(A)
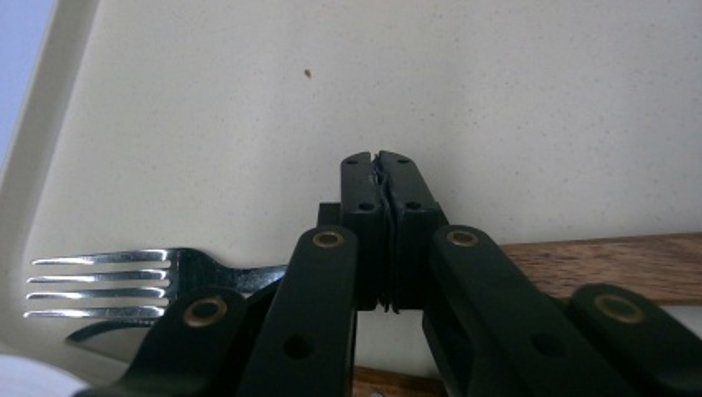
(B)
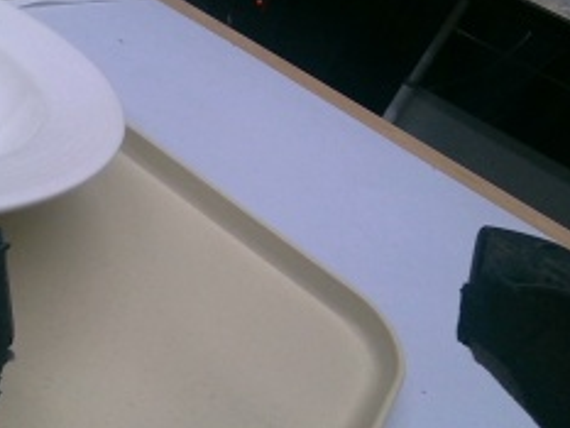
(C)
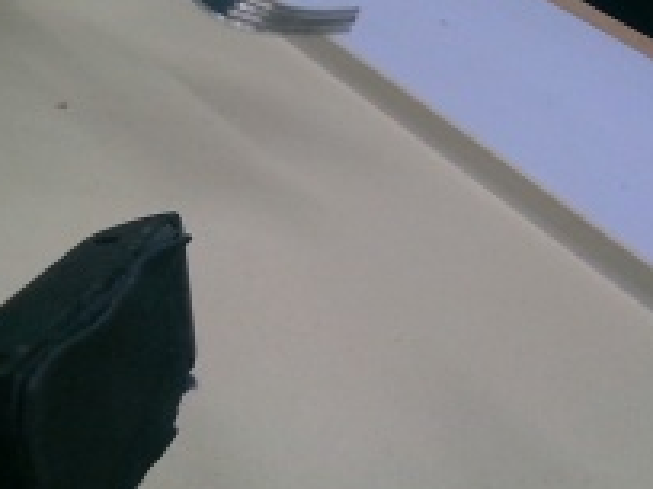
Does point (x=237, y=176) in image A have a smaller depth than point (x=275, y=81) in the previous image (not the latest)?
yes

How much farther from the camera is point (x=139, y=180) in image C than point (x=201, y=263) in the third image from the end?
12.3 cm

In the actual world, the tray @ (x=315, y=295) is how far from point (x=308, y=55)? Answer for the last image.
15.1 cm

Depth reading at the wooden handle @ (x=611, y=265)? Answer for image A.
8.8 cm

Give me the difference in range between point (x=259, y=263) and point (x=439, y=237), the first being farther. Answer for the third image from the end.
4.3 cm

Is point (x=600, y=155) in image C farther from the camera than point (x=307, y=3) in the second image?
no

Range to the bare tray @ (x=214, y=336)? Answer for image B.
20.2 cm

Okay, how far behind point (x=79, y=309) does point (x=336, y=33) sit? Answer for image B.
157.3 cm

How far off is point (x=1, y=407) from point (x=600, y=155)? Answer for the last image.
30.4 cm

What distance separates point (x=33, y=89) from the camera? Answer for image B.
22.3 cm

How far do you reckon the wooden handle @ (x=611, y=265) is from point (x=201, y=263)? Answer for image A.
11.9 cm

